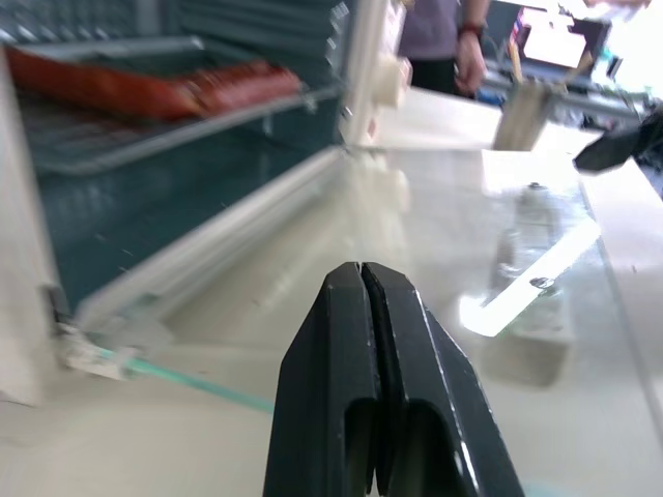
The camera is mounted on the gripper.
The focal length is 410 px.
How much is the distance from the surface at [498, 233] to the surface at [599, 240]? No need to be exact. approx. 103 millimeters
I'd like the distance from the camera to the surface at [570, 327]. No need to be exact. approx. 254 millimeters
Note to self: check how much farther the surface at [498, 233] is from the camera than the surface at [407, 352]. No need to be exact. approx. 273 millimeters
For the log: distance between the surface at [96, 358] and the surface at [407, 352]? No need to be exact. approx. 121 millimeters
i need the depth for the surface at [261, 235]
No need to be exact. approx. 232 millimeters
Depth to the surface at [599, 251], please. No need to be exact. approx. 346 millimeters
How far off is the surface at [570, 327] from the surface at [261, 235]? No need to be exact. approx. 200 millimeters
depth from camera for the surface at [599, 240]
No need to be exact. approx. 359 millimeters
